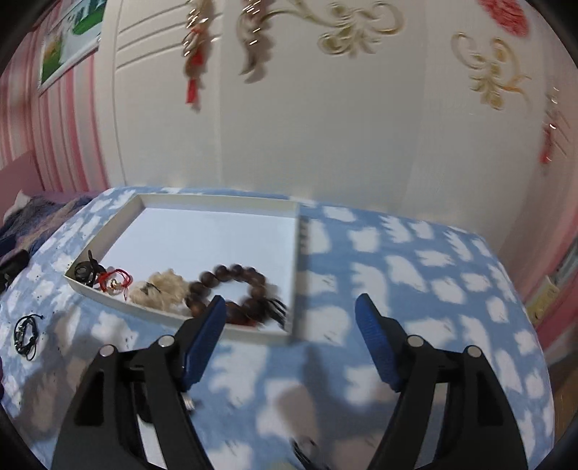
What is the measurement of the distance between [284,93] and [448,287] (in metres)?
0.426

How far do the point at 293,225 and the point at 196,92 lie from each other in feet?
1.098

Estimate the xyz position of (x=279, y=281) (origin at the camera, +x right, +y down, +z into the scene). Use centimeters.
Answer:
(-1.2, 5.5, 27.6)

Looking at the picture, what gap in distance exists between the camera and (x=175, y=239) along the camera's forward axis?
322 millimetres

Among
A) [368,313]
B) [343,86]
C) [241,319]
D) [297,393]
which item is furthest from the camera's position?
[343,86]

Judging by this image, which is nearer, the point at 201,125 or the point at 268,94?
the point at 268,94

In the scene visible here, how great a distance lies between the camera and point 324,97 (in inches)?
13.40

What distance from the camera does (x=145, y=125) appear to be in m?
0.391

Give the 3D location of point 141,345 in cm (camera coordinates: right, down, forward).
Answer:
(-16.0, 11.6, 17.9)

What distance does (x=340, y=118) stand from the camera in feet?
1.186

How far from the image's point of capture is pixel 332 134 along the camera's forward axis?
14.98 inches

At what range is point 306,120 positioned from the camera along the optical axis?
36.9 cm

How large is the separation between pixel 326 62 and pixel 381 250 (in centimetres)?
34.3

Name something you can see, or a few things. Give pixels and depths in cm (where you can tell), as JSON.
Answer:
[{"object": "brown bead bracelet", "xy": [231, 286]}, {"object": "cream wardrobe", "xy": [324, 126], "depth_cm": 37.3}, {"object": "white shallow tray", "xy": [151, 204], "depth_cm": 38.6}]

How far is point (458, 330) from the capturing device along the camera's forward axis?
0.680 ft

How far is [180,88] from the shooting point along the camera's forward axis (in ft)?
1.120

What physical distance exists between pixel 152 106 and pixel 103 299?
1.360ft

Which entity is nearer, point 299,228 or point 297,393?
point 297,393
